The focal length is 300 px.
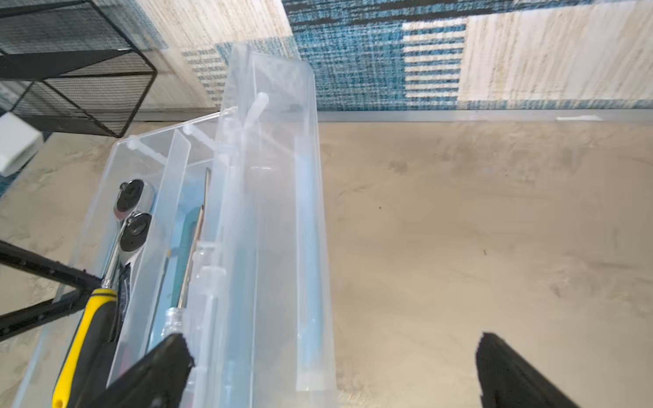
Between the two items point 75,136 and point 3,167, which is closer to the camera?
point 3,167

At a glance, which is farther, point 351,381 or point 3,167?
point 351,381

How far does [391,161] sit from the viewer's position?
1.219 feet

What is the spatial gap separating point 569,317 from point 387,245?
6.50 inches

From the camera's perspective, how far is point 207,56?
1.471ft

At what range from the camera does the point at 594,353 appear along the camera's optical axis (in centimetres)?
24.0

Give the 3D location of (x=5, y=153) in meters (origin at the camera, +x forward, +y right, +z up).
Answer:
(0.181, -0.194, 0.029)

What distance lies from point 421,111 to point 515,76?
0.387 ft

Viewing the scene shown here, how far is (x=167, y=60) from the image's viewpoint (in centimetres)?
47.6

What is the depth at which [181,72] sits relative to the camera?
49.1cm

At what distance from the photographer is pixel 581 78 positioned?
32.7 cm

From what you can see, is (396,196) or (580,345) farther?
(396,196)

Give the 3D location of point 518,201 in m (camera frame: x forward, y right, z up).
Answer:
(0.308, 0.202, 0.003)

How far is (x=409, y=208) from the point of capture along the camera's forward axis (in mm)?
338

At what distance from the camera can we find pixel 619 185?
0.945 feet

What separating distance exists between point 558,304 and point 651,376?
0.07 meters

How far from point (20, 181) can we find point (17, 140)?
561 mm

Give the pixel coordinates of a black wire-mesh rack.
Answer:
[30,40]
